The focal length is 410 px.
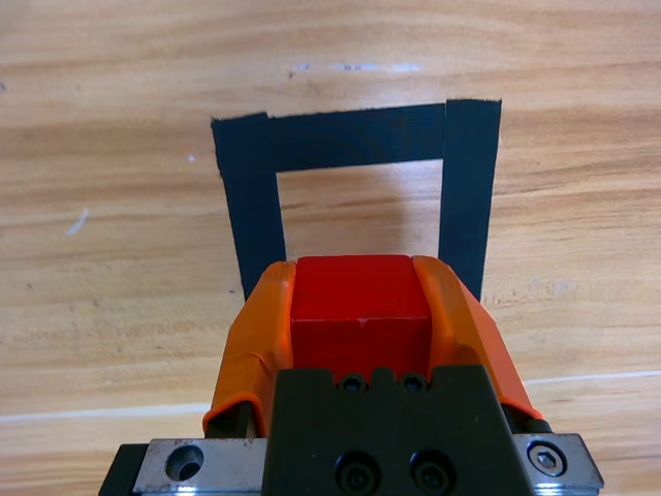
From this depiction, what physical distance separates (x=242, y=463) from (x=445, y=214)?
0.392 feet

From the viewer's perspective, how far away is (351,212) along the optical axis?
15.8 cm

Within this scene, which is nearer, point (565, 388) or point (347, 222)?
point (347, 222)

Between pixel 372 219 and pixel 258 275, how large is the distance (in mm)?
52

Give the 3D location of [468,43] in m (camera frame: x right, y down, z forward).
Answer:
(0.046, -0.069, 0.135)

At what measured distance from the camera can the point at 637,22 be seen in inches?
5.24

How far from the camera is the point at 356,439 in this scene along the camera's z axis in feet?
0.205

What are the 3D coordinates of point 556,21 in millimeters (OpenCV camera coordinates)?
(75, -76, 132)

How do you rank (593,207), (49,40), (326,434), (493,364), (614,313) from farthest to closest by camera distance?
(614,313) → (593,207) → (49,40) → (493,364) → (326,434)

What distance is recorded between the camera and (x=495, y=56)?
0.136 m

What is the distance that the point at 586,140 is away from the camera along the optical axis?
0.149 metres

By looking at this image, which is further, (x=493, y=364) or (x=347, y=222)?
(x=347, y=222)

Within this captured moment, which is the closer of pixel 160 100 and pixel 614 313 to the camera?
pixel 160 100

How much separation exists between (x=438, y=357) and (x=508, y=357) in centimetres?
1.7

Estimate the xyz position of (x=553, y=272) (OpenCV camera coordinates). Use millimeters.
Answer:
(95, 9, 172)

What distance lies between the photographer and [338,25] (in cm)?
13.1

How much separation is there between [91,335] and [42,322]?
0.021 m

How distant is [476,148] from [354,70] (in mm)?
53

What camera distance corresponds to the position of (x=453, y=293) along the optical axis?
11.2 centimetres

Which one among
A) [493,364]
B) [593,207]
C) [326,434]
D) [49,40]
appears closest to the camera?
[326,434]

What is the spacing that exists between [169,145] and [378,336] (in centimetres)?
10.0

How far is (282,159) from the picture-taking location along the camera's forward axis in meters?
0.149

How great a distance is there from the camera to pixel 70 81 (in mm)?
136
